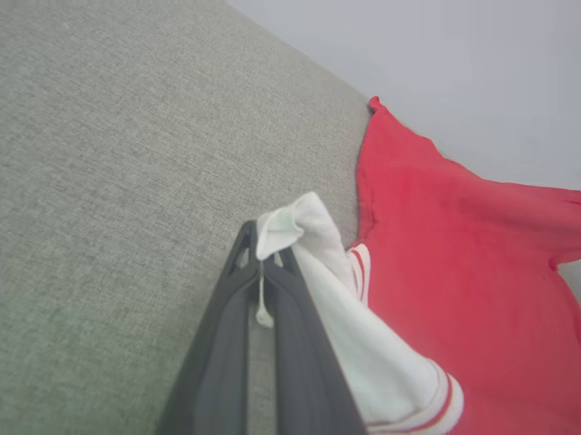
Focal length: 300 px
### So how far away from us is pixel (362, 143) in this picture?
29.2 centimeters.

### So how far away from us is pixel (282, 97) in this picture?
26.1 centimeters.

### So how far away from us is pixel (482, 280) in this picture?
27.1 centimeters.

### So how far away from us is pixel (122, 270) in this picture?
12.4 centimeters.

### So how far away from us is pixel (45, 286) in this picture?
10.7 centimeters.

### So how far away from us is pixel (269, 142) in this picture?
21.4 centimeters.

